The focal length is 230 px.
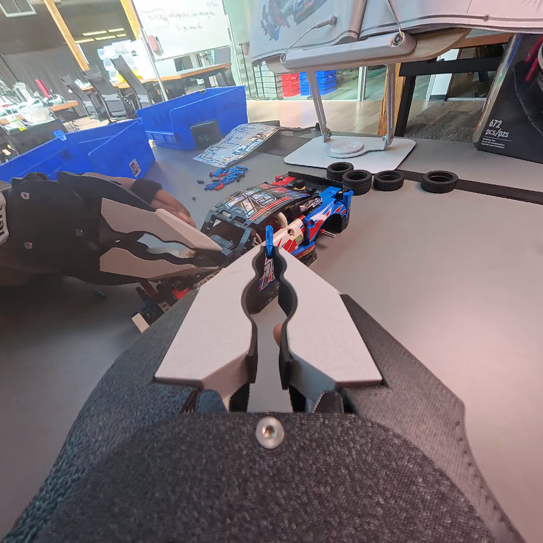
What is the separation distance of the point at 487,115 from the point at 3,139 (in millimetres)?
3218

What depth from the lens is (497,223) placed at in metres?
0.264

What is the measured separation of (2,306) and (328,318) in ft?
1.434

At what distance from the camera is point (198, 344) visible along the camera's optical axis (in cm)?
7.4

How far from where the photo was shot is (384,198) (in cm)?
33.9

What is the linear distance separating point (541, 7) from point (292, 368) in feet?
1.413

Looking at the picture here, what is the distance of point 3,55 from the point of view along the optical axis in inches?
194.97

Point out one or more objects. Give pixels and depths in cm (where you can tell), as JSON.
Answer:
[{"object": "small blue pin", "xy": [268, 239]}, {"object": "partly built lego race car", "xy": [282, 210], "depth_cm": 23.9}, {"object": "sticker sheet", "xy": [237, 143], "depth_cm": 59.0}, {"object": "stand", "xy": [351, 147], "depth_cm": 46.2}]

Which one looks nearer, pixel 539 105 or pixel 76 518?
pixel 76 518

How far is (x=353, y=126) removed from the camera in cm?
270.9

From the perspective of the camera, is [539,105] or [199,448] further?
[539,105]

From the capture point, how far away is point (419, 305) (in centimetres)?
20.9

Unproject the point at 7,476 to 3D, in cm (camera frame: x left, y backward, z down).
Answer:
(18.8, -16.8, 14.6)

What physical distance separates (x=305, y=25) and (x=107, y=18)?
7.394 metres

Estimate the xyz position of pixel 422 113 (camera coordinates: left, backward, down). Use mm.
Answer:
(-1741, -2670, -1821)

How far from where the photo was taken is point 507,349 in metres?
0.172

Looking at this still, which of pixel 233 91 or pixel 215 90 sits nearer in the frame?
pixel 233 91

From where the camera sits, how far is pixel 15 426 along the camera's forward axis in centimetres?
19.3
